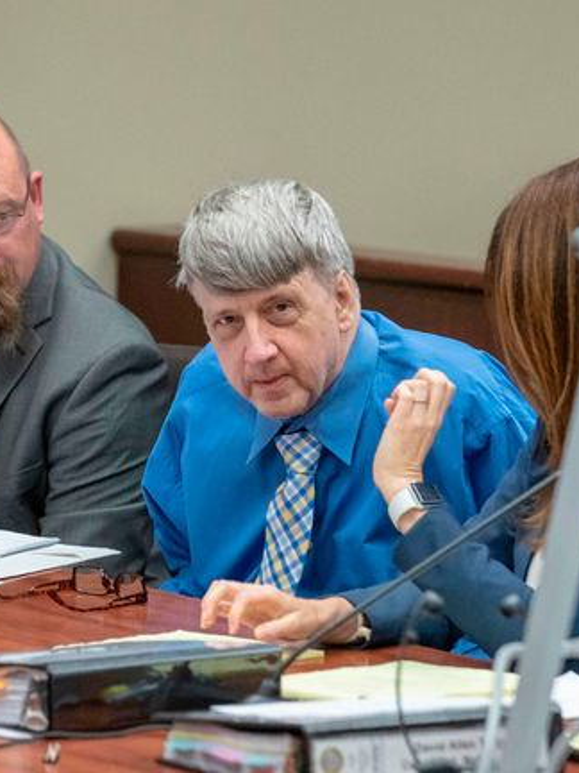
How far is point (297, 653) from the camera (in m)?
4.695
